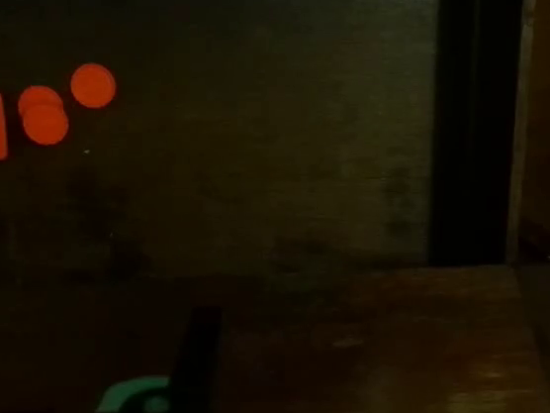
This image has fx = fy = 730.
the surface at 417,119 depth (from camera): 0.575 meters
3D dist the surface at 222,14 to the surface at 503,379: 0.322 meters
farther target (the surface at 416,378, the surface at 310,148): the surface at 310,148
the surface at 524,33 depth (from camera): 0.527 meters
depth order the surface at 503,379 vs the surface at 56,104 - farther: the surface at 56,104
sensor-to-surface at 222,14 distance: 0.541 meters
